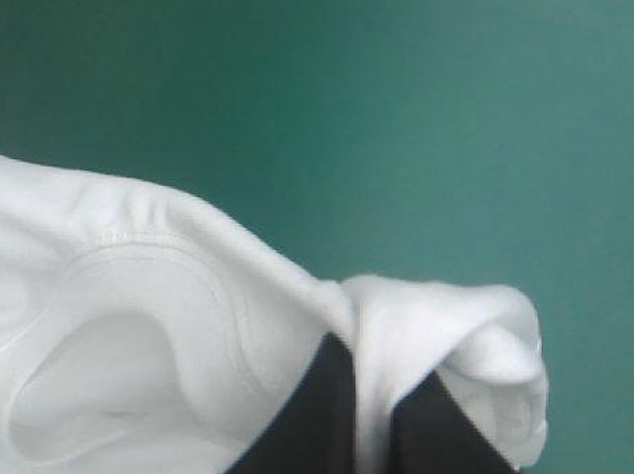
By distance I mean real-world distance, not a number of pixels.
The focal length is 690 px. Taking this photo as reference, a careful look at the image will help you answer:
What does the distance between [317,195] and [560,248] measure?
11.5 cm

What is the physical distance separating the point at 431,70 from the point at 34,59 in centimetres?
20.3

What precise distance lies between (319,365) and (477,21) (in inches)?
11.21

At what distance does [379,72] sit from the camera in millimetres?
343

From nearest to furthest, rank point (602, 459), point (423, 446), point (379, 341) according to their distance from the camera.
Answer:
point (423, 446) < point (379, 341) < point (602, 459)

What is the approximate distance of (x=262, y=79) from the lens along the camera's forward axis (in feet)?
1.14

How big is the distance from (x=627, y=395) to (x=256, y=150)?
20.0 centimetres

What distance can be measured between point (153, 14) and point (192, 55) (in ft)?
0.11

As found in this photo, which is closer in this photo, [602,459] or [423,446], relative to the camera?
[423,446]

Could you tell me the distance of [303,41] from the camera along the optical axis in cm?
35.2

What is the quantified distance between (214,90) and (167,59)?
3.1 centimetres

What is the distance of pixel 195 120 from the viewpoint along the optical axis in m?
0.35

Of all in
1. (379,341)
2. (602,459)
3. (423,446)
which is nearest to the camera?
(423,446)

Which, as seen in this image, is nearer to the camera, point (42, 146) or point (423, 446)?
point (423, 446)

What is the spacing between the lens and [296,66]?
348 mm

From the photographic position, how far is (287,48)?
352 mm

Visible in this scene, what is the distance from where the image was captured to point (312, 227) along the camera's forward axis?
1.068 ft

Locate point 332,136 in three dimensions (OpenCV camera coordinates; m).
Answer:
(0.008, -0.049, 0.336)

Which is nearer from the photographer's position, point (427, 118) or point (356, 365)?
point (356, 365)

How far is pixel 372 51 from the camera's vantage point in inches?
13.64

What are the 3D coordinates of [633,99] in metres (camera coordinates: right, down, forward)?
(0.154, -0.067, 0.326)

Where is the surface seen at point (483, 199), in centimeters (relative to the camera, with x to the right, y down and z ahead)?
(7.8, -1.8, 32.0)

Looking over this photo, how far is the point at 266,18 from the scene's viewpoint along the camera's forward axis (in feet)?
1.17
